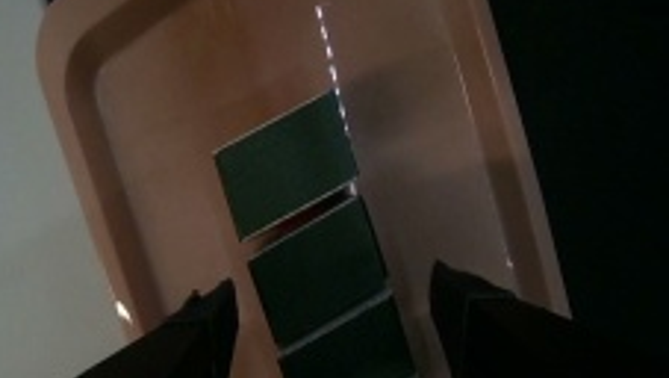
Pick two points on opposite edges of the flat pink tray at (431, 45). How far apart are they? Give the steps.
Physical span ≈ 15.8 cm
Opposite edges: (119, 314), (542, 194)
Span in pixels = √((542 − 119)² + (314 − 194)²) = 440 px
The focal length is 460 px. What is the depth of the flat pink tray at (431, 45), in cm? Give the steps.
Depth = focal length × physical span ÷ span in pixels = 460 × 15.8 ÷ 440 = 16.5 cm
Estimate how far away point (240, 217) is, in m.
0.138
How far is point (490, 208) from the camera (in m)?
0.182
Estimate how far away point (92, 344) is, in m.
0.175
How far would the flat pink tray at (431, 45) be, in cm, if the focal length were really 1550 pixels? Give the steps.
Depth = focal length × physical span ÷ span in pixels = 1550 × 15.8 ÷ 440 = 55.7 cm
